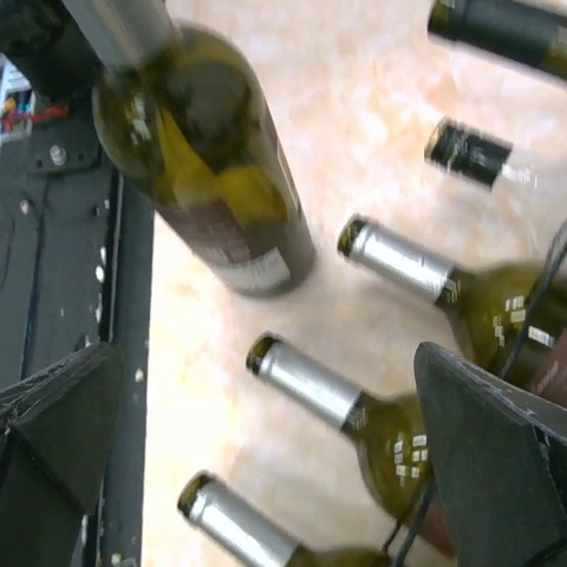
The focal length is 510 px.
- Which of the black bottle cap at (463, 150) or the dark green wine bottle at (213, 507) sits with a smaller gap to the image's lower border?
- the dark green wine bottle
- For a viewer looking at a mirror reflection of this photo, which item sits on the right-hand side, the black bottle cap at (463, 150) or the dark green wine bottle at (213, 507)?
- the dark green wine bottle
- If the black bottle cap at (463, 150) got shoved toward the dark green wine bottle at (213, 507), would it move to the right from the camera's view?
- no
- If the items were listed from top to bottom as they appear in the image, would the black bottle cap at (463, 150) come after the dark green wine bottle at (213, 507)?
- no
